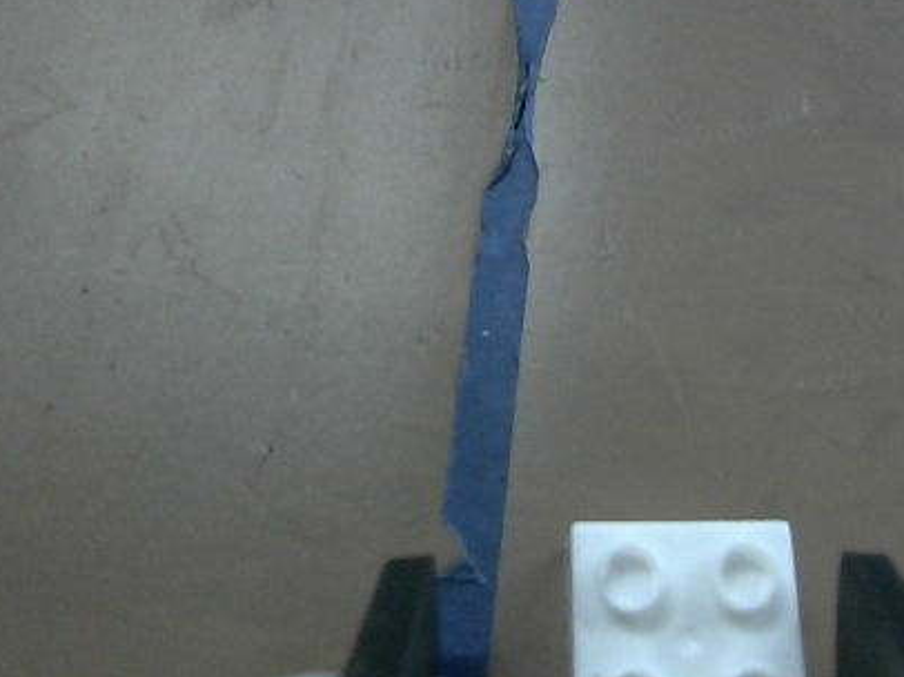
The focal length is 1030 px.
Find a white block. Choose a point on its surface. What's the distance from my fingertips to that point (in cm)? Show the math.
Where the fingertips would meet: at (637, 616), depth ≈ 16.0 cm
White block: at (691, 675), depth ≈ 13.8 cm
Ahead = object depth − fingertip depth = 13.8 − 16.0 = -2.2 cm
Right of the fingertips ≈ 0.6 cm
Down from the fingertips ≈ 0.0 cm
Straight-line distance = √(ahead² + right² + down²) = √((-2.2)² + 0.6² + 0.0²) = 2.3 cm
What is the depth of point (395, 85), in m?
0.20
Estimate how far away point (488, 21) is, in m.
0.21
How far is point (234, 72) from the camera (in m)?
0.20
